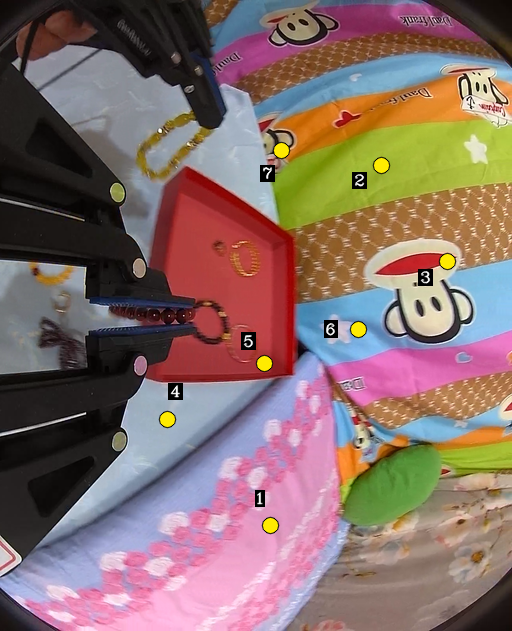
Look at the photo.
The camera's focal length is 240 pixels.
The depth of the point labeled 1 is 12.2 inches.
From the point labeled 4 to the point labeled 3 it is 19.3 inches.
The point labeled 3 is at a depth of 12.1 inches.
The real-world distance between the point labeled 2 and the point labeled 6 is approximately 12.1 inches.
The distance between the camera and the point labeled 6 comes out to 16.4 inches.
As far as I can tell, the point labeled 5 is 15.7 inches from the camera.
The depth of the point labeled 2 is 12.8 inches.
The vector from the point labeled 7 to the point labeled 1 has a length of 28.3 inches.
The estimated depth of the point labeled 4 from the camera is 10.0 inches.
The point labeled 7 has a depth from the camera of 16.6 inches.
